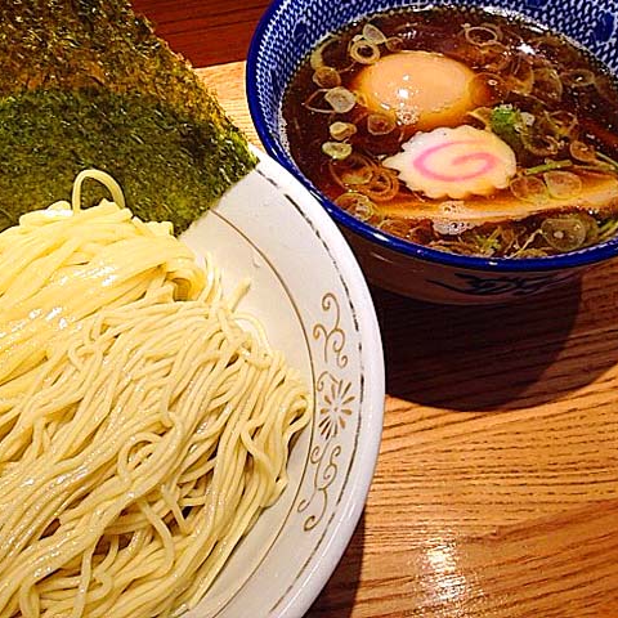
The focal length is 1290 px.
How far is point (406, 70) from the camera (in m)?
0.507
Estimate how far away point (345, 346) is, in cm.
39.7
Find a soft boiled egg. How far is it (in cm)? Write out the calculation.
Position in the image: (419, 89)
Opposite edges: (355, 80), (478, 97)
Span in the image = √((478 − 355)² + (97 − 80)²) = 124 px
True span ≈ 4.8 cm
Distance = focal length × true span ÷ span in the image = 1290 × 4.8 ÷ 124 = 49.9 cm
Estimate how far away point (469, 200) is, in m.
0.471
